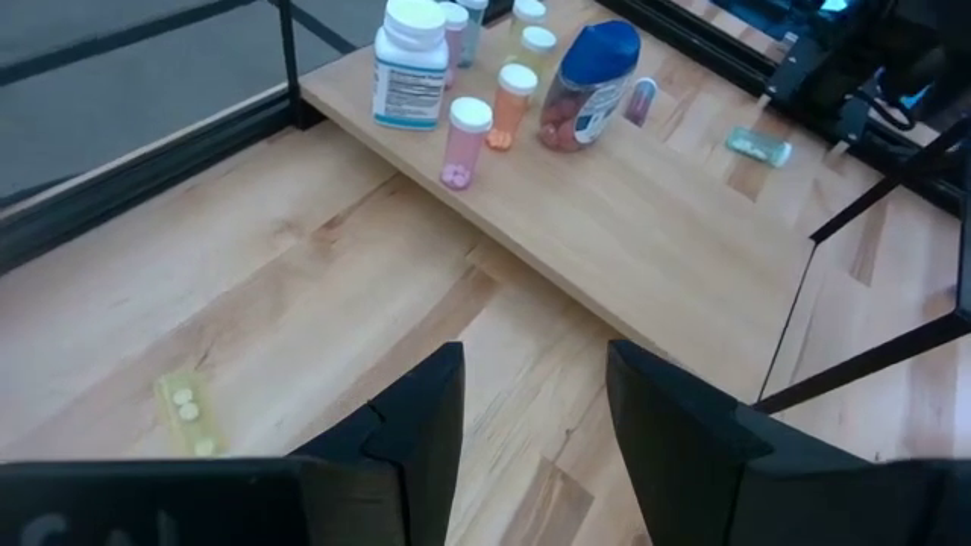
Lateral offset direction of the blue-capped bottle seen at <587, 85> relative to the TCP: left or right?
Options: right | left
right
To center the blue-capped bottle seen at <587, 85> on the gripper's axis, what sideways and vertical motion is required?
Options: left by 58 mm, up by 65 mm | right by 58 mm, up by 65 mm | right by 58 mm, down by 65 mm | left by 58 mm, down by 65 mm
right by 58 mm, up by 65 mm
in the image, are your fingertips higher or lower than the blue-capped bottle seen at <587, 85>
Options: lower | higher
lower
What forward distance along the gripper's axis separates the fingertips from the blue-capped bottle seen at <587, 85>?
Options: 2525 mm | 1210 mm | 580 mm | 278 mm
278 mm
